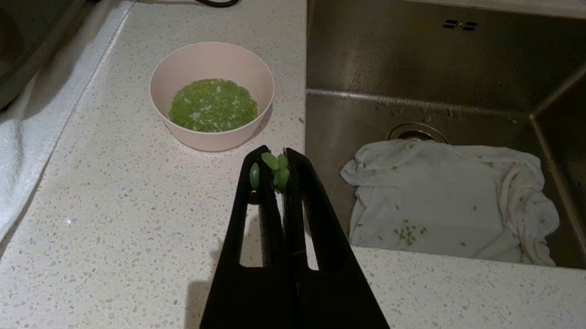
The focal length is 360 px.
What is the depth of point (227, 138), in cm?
33.8
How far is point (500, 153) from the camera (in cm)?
62.4
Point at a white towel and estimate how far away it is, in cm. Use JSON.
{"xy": [452, 201], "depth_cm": 58.5}
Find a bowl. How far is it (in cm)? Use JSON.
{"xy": [205, 60], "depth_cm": 38.6}
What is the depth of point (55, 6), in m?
0.345
